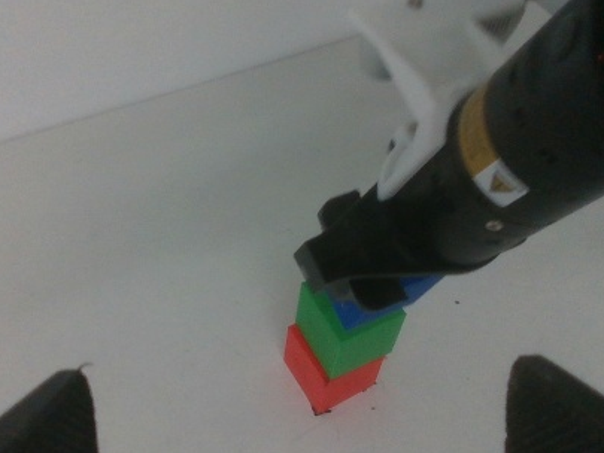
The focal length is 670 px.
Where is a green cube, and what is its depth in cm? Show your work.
Location: (345, 349)
Opposite edges: (298, 326), (388, 351)
Apparent span = sqrt((388 - 298)^2 + (351 - 326)^2) = 93 px
Physical span ≈ 6.3 cm
Depth = focal length * physical span / apparent span = 670 * 6.3 / 93 = 45.4 cm
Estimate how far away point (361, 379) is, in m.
0.482
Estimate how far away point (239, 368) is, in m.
0.513
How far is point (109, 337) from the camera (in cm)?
52.3
